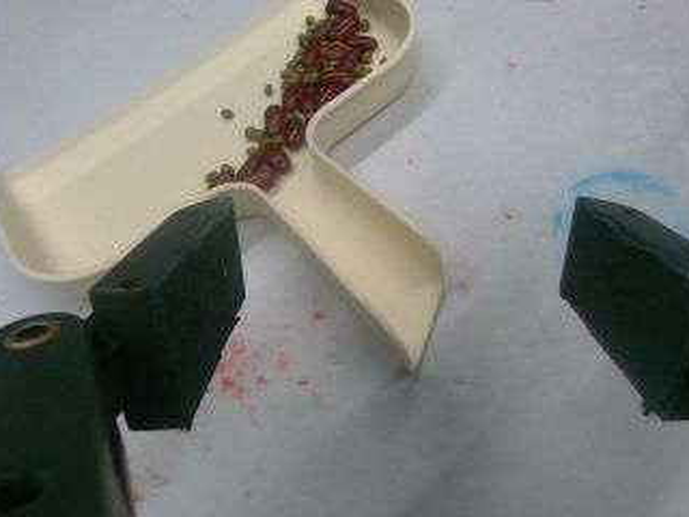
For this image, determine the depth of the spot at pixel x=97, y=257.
18.5 centimetres from the camera.
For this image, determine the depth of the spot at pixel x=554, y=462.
11.4 centimetres from the camera.
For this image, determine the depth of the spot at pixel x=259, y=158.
18.6 centimetres from the camera.
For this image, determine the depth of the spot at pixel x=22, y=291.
18.7 centimetres from the camera.
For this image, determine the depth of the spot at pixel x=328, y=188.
17.4 centimetres from the camera.
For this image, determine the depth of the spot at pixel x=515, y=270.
14.2 centimetres from the camera.
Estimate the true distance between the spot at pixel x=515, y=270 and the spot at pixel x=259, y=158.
Roughly 10.6 centimetres in a straight line.
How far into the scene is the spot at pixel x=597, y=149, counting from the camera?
Roughly 15.5 centimetres from the viewpoint.
